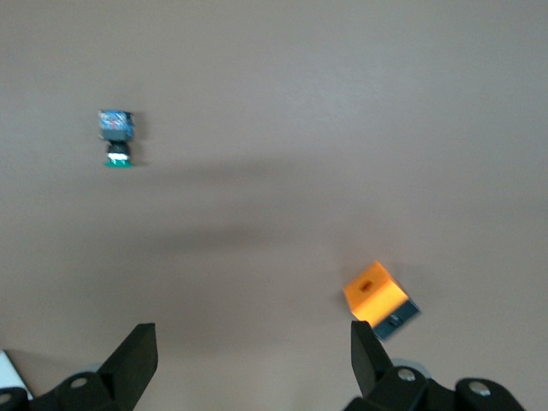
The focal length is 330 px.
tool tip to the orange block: 33.3 cm
